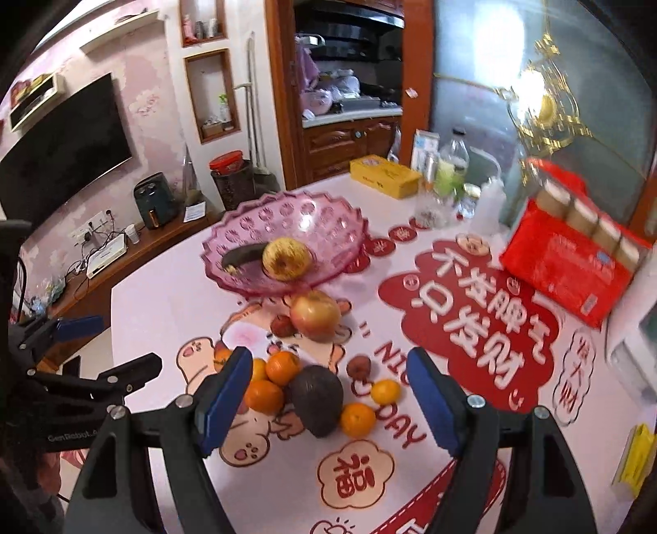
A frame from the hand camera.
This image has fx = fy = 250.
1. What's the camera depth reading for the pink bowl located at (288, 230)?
0.482 m
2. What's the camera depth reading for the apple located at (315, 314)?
0.301 m
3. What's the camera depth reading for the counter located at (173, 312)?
0.375 m
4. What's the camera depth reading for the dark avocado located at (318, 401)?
0.235 m
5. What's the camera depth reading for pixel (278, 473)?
0.218 m
